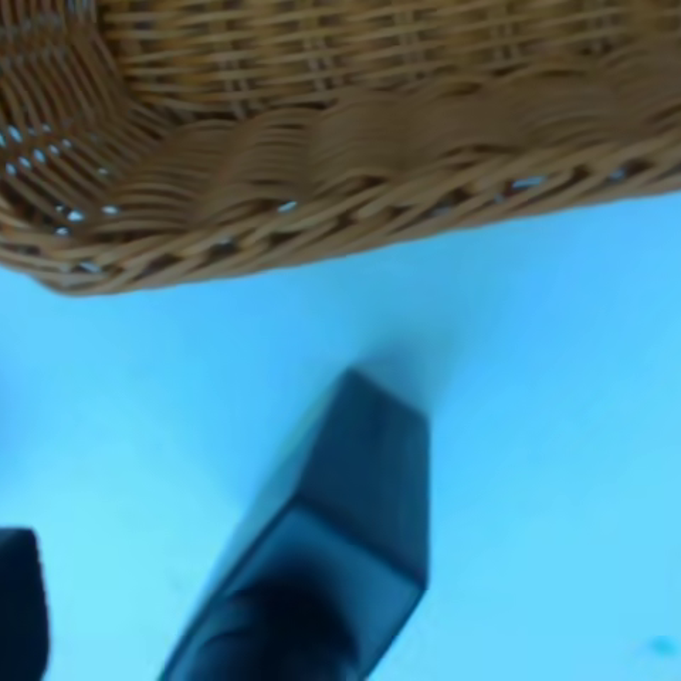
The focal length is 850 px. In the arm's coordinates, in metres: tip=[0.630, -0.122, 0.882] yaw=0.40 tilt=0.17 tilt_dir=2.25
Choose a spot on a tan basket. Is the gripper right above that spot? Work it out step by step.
Tan basket: at (117, 145)
Going straight down, the gripper lands at: (382, 336)
Error right in the picture ~ -0.069 m
Error up in the picture ~ 0.058 m
Picture right, in the arm's axes = (cos(yaw), sin(yaw)) = (cos(0.40), sin(0.40)) = (0.921, 0.389)
Picture up, in the arm's axes = (-sin(yaw), cos(yaw)) = (-0.389, 0.921)
Move = error right * picture right + error up * picture up = -0.069 * (0.921, 0.389) + 0.058 * (-0.389, 0.921) = (-0.086, 0.027) m
New position = tip + move = (0.630, -0.122) + (-0.086, 0.027) = (0.544, -0.095) m
Length of the move = sqrt((-0.086)**2 + 0.027**2) = 0.090 m
Lined up (within 0.02 m)? 0.090 >= 0.02, so no
